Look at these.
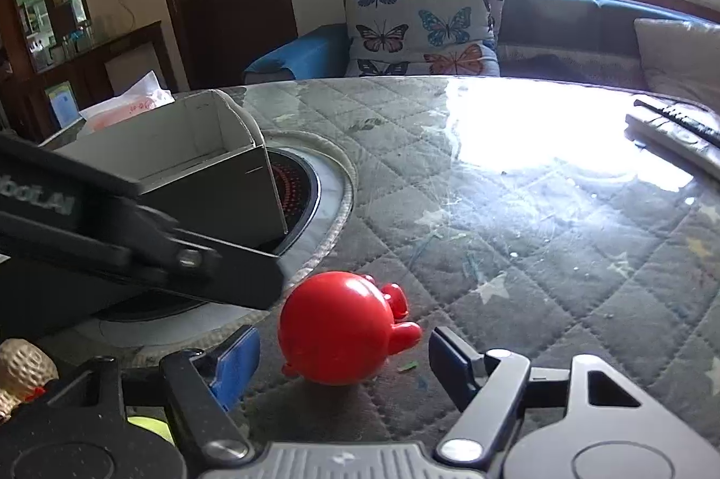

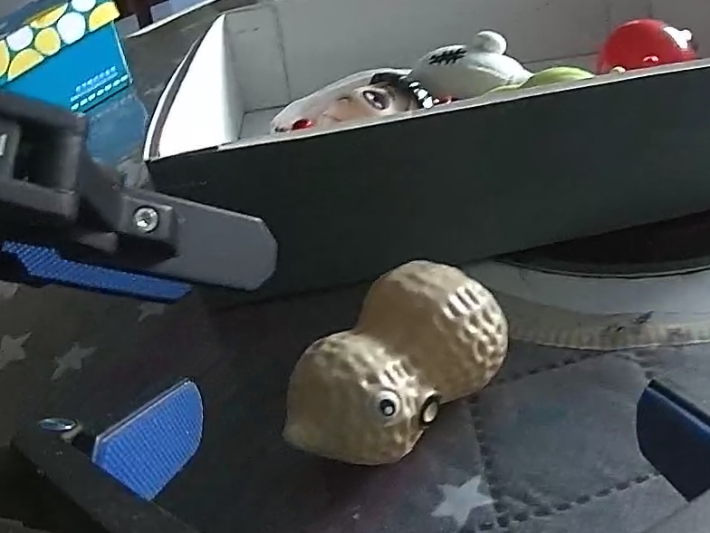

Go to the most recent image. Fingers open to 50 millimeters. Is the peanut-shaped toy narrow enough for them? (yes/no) Yes.
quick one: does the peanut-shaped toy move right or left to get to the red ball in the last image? Right.
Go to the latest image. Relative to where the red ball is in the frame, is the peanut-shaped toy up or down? Down.
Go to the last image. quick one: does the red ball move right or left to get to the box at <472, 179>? Left.
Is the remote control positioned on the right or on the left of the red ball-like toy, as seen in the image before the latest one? Right.
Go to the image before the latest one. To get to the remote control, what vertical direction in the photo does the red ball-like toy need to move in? Up.
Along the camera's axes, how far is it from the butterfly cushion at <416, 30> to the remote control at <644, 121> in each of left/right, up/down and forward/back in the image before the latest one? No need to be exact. Right by 24 millimeters, down by 685 millimeters, back by 1083 millimeters.
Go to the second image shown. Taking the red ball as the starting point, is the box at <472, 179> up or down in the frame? Down.
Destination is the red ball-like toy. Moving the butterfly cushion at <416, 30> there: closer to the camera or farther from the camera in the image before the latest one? Closer.
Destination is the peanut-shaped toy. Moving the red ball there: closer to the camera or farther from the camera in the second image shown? Closer.
